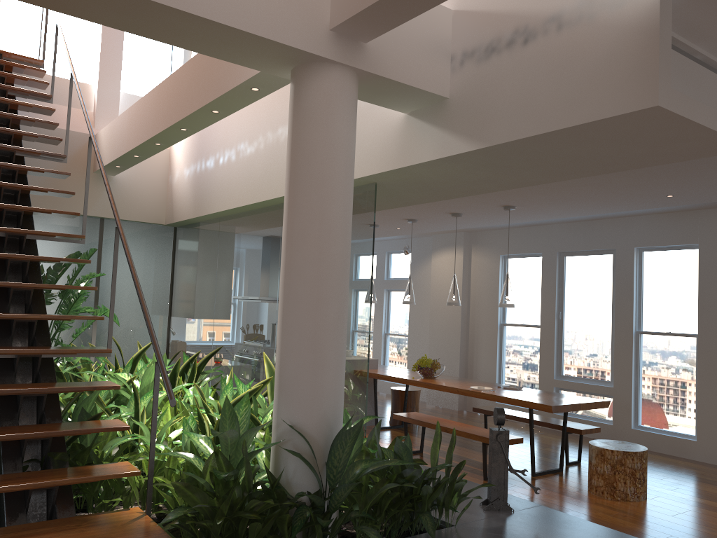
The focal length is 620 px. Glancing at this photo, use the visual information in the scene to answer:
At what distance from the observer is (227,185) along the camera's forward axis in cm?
544

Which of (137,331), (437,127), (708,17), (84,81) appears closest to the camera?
(708,17)

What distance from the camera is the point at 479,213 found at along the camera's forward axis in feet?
21.6

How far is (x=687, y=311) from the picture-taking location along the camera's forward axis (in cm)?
695

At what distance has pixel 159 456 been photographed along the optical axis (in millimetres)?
3184

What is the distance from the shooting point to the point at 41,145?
599cm

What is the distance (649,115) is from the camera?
244cm

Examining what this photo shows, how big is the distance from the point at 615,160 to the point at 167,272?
5.00 m

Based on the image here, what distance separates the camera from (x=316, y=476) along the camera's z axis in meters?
2.67

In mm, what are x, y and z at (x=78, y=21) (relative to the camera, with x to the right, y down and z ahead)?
(-3390, -2999, 7525)

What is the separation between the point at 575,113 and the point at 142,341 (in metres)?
5.31

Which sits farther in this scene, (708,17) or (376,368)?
(376,368)

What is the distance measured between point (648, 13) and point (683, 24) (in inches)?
13.0

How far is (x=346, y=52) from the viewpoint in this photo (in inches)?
113

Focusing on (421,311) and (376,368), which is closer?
(376,368)

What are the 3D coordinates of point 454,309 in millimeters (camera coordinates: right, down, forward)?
(1476, 617, 9522)

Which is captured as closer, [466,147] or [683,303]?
[466,147]

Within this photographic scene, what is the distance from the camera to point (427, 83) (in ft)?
10.4

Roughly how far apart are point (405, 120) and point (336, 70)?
77cm

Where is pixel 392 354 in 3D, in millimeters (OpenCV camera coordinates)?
(599, 1514, 10958)

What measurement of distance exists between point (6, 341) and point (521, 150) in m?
2.80

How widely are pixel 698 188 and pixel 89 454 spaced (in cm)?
469

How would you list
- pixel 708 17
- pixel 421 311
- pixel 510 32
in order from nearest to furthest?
pixel 708 17
pixel 510 32
pixel 421 311
